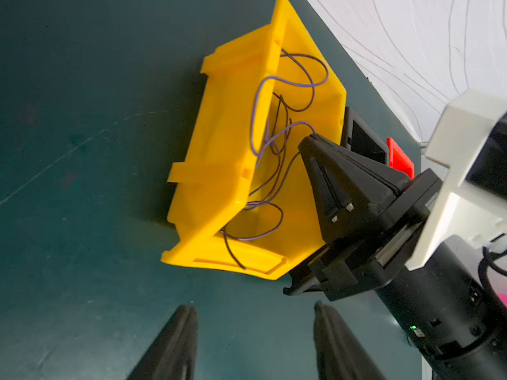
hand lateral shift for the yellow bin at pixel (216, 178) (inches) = left by 0.9
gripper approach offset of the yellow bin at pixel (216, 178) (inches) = 3.2
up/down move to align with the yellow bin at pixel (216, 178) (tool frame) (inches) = up by 0.3
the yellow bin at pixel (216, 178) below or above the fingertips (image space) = above
